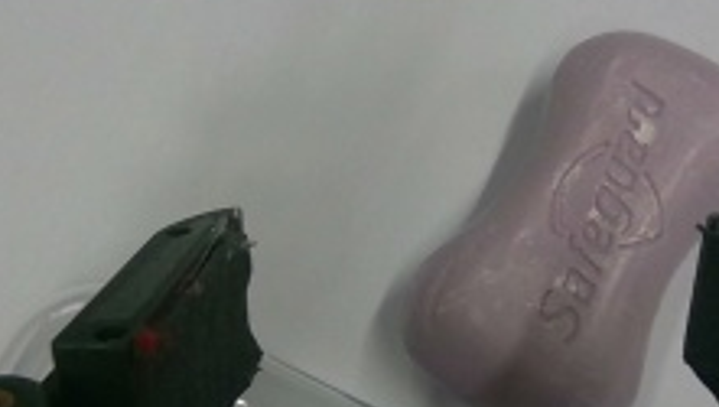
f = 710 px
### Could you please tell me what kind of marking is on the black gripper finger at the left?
There is a small red spot on the black gripper finger at the left.

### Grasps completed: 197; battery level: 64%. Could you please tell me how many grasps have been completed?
197 grasps have been completed.

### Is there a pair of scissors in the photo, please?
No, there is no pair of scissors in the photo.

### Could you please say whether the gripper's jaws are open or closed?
The gripper's jaws are open, with a wide gap between them.

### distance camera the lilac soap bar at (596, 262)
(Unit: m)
0.135 m

